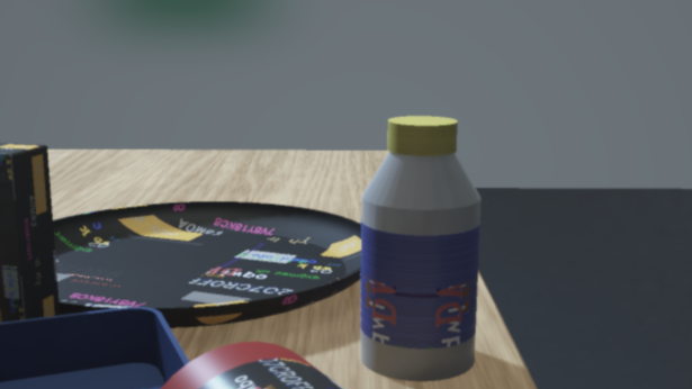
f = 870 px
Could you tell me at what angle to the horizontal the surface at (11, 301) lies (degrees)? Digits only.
90
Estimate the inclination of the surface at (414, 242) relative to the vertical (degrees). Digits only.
0
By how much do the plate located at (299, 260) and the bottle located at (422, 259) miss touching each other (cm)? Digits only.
3.3
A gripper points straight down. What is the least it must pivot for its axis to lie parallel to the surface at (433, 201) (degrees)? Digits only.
31
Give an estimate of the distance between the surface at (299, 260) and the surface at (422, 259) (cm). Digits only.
18.4
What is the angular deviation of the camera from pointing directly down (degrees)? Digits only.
78
